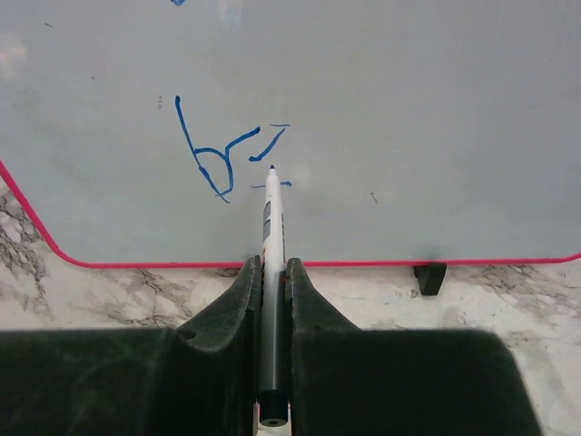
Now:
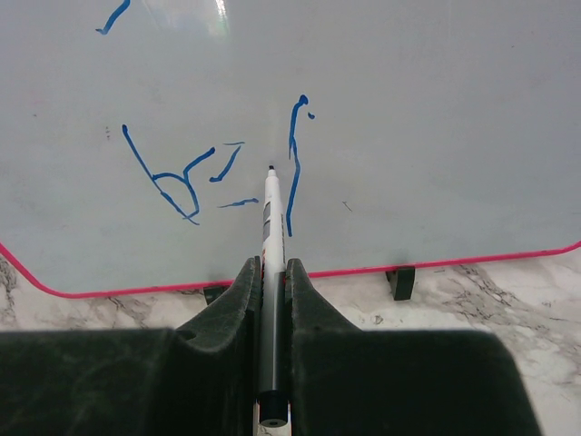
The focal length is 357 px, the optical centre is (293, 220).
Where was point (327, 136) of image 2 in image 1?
[366, 123]
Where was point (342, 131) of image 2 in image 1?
[380, 119]
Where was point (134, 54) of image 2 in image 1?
[204, 27]
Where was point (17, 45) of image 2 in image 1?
[90, 8]
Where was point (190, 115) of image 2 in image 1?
[244, 92]
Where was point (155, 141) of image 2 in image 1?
[205, 115]
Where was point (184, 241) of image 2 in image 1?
[211, 219]
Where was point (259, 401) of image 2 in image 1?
on the gripper
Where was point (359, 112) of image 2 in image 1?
[398, 102]
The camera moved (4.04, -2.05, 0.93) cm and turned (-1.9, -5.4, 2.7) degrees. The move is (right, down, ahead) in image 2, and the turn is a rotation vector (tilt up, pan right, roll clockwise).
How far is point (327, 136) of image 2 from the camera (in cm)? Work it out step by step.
Match in image 1: (366, 123)
Lens distortion: small
Without the rotation = (366, 123) rotated by (1.9, 5.4, -2.7) degrees = (398, 103)
Parallax in x = 398 - 327 = 71 px
Pixels from centre = 398 - 293 = 105 px
Depth = (focal length * move right - pixels from centre * move ahead) / parallax = (357 * 4.04 - 105 * 0.93) / 71 = (1442.28 - 97.65) / 71 = 1344.63 / 71 = 18.9 cm
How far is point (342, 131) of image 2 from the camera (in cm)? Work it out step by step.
Match in image 1: (380, 119)
Lens distortion: small
Without the rotation = (380, 119) rotated by (1.9, 5.4, -2.7) degrees = (412, 98)
Parallax in x = 412 - 342 = 70 px
Pixels from centre = 412 - 293 = 119 px
Depth = (focal length * move right - pixels from centre * move ahead) / parallax = (357 * 4.04 - 119 * 0.93) / 70 = (1442.28 - 110.67) / 70 = 1331.61 / 70 = 19.0 cm
